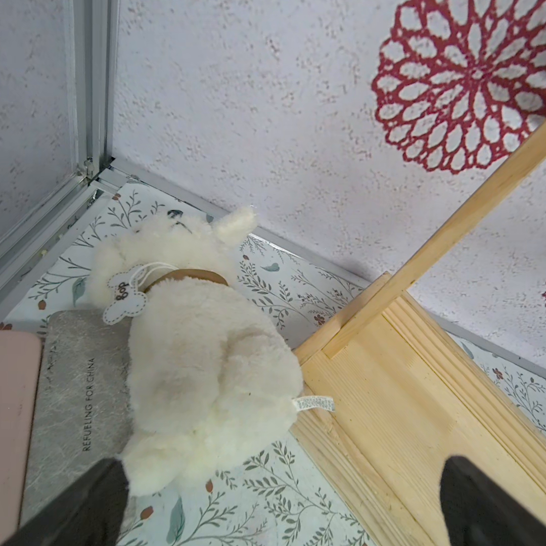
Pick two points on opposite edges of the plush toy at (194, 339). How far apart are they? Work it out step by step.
Actual size ≈ 20.2 cm
Opposite edges: (166, 213), (223, 468)
Size in the image = √((223 − 166)² + (468 − 213)²) = 261 px
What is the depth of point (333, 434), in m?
0.303
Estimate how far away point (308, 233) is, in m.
0.523
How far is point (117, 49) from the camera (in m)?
0.393
